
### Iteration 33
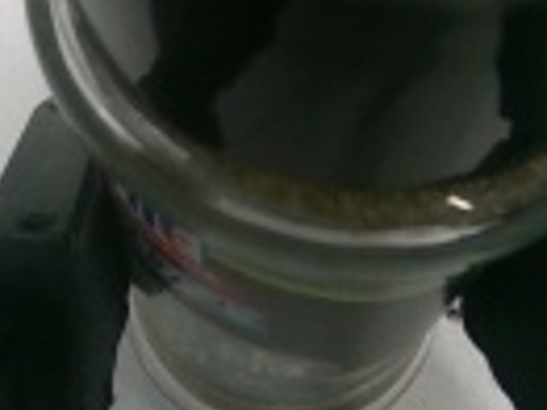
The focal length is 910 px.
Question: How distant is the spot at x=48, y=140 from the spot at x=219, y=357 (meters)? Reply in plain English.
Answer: The spot at x=219, y=357 and the spot at x=48, y=140 are 0.026 m apart.

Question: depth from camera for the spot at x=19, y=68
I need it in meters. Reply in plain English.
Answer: The spot at x=19, y=68 has a depth from the camera of 0.141 m.


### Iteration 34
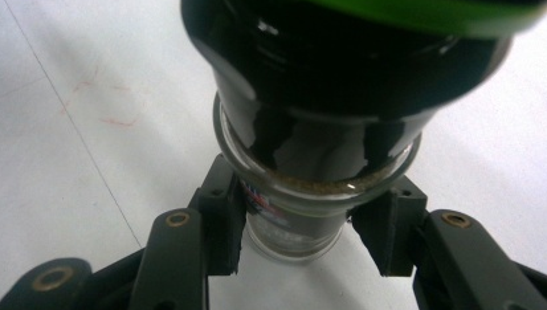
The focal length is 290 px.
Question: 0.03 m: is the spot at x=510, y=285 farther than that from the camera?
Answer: yes


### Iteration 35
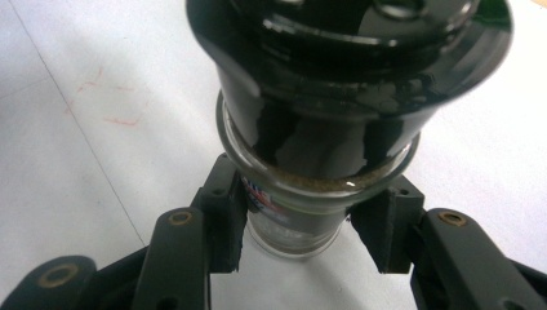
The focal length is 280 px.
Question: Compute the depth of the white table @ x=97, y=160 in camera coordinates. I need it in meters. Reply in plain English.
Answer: Seen from the camera, the white table @ x=97, y=160 lies at a depth of 0.139 m.

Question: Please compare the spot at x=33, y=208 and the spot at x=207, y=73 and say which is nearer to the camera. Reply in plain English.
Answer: Comparing the spot at x=33, y=208 and the spot at x=207, y=73, the smaller distance from the camera belongs to the spot at x=33, y=208.

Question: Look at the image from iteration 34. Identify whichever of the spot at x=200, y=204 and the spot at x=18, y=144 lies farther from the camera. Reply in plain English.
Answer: Checking the spot at x=200, y=204 against the spot at x=18, y=144, the farther from the camera turns out to be the spot at x=18, y=144.


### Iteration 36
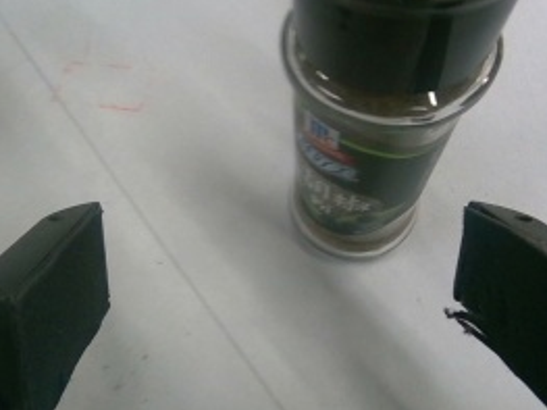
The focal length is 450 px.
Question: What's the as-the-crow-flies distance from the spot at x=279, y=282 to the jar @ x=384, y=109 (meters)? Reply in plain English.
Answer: A straight line from the spot at x=279, y=282 to the jar @ x=384, y=109 would be 0.081 m long.

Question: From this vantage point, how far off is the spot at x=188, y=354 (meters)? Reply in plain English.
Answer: The spot at x=188, y=354 lies at roughly 0.140 m from the camera.

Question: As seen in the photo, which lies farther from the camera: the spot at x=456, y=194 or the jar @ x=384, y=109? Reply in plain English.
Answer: Given the spot at x=456, y=194 and the jar @ x=384, y=109, the farther one from the lens is the spot at x=456, y=194.

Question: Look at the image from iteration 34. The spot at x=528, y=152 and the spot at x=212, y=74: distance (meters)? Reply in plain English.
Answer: A straight line from the spot at x=528, y=152 to the spot at x=212, y=74 would be 0.171 m long.

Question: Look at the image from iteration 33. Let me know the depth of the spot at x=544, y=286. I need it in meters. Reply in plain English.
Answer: In camera coordinates, the spot at x=544, y=286 has a depth of 0.081 m.

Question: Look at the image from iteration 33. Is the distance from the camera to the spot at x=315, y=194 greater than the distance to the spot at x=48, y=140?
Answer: no

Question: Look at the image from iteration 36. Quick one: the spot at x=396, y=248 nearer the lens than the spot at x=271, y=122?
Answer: yes

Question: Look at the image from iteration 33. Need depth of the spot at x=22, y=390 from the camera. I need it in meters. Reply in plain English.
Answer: In camera coordinates, the spot at x=22, y=390 has a depth of 0.072 m.

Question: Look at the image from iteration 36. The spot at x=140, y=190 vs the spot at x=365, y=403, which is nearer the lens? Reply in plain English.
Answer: In the depth comparison of the spot at x=140, y=190 and the spot at x=365, y=403, the closer one is the spot at x=365, y=403.

